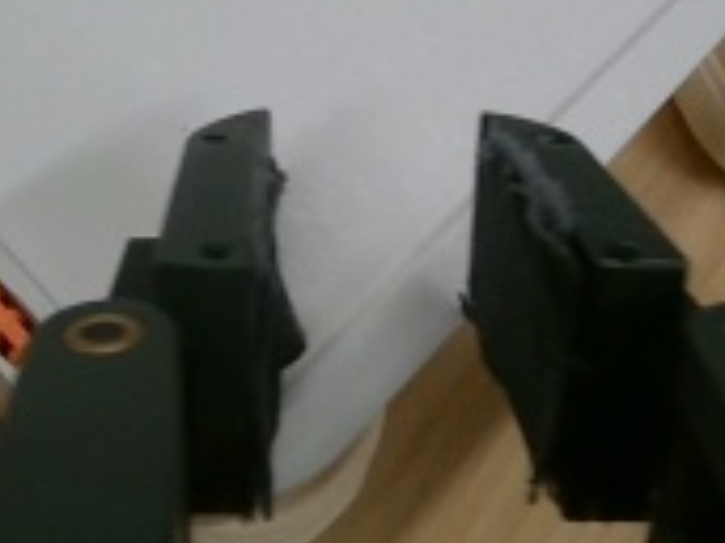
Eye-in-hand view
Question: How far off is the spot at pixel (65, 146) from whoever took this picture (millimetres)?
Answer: About 111 millimetres

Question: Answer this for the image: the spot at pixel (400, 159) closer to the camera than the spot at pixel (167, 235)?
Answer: No

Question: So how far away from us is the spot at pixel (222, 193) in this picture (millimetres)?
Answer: About 84 millimetres

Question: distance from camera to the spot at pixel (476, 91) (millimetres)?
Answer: About 130 millimetres

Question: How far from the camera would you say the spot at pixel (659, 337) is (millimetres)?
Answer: About 79 millimetres

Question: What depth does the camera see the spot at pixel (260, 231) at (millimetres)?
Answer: About 82 millimetres

